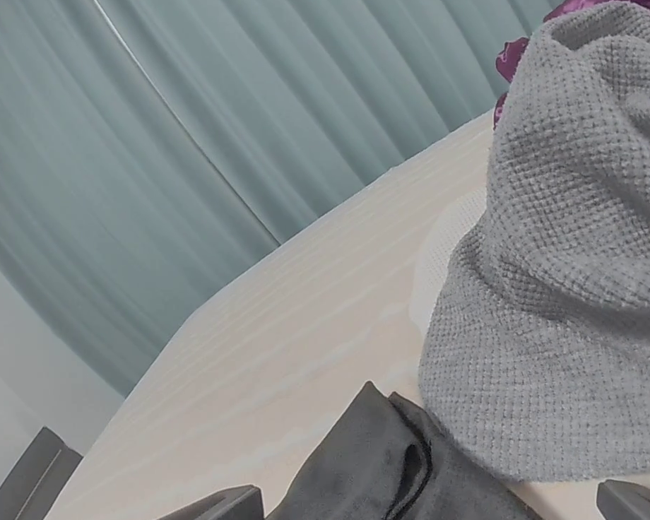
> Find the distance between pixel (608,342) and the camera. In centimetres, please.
~8.1 cm
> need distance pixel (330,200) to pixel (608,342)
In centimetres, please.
~135.9 cm
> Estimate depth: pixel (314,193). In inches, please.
~55.9 in
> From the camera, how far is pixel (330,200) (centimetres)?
~141.6 cm
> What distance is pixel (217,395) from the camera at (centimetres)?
~40.5 cm
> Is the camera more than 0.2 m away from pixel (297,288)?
yes
